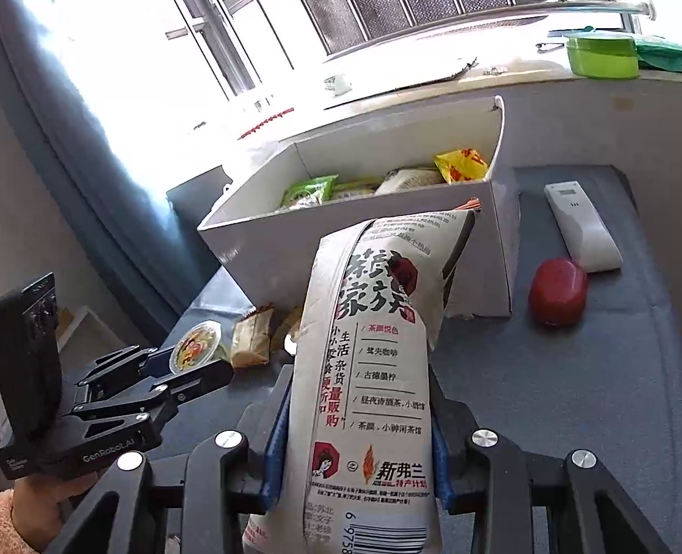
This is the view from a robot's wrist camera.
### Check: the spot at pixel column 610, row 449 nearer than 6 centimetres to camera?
no

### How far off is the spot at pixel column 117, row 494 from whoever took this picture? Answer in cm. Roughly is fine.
5 centimetres

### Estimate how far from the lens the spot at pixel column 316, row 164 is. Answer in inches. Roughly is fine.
18 inches

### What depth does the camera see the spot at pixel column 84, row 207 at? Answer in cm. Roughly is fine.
61 centimetres

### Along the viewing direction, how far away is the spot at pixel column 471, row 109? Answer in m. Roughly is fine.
0.32 metres

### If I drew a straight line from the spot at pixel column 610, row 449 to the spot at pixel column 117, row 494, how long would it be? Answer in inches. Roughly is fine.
9 inches

